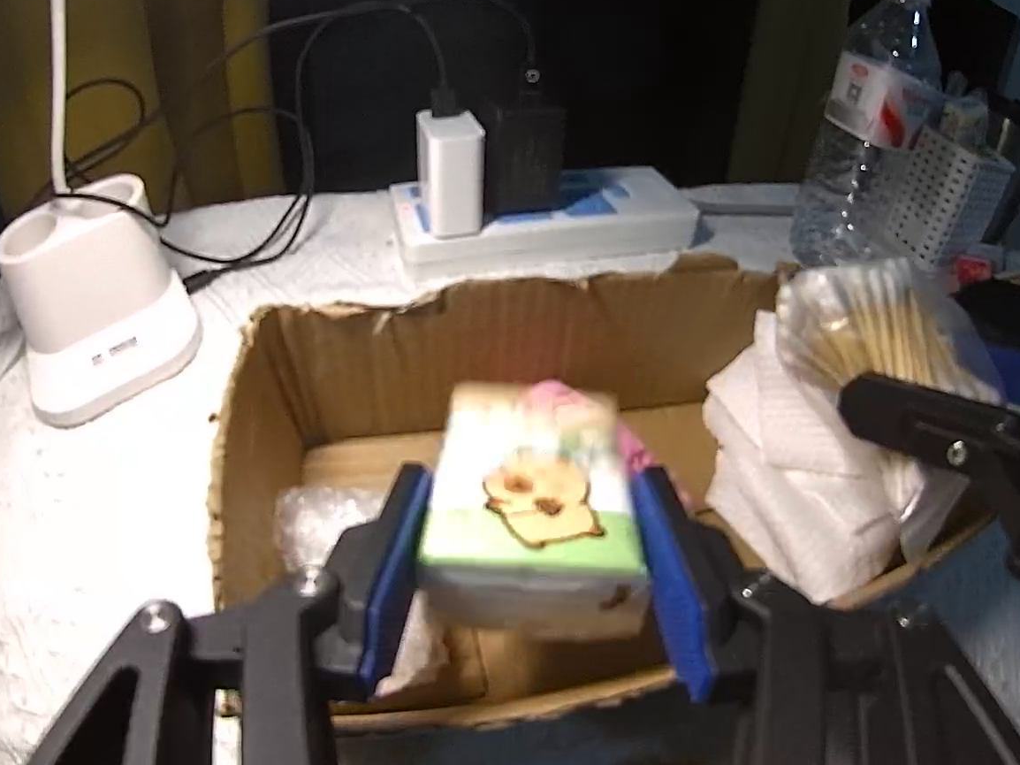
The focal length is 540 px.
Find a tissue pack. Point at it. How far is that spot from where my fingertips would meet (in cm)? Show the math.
Where the fingertips would meet: at (526, 487), depth ≈ 13.1 cm
Tissue pack: at (529, 542), depth ≈ 9.6 cm
Forward = object depth - fingertip depth = 9.6 - 13.1 = -3.5 cm
Right of the fingertips ≈ 0.1 cm
Down from the fingertips ≈ 0.2 cm
Total distance = sqrt(forward^2 + right^2 + down^2) = sqrt((-3.5)^2 + 0.1^2 + 0.2^2) = 3.5 cm
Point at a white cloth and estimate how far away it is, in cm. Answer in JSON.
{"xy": [799, 486], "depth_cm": 15.8}
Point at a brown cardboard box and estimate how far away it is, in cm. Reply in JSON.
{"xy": [338, 394], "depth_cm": 18.8}
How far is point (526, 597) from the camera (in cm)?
9.7
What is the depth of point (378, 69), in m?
0.58
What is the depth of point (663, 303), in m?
0.20
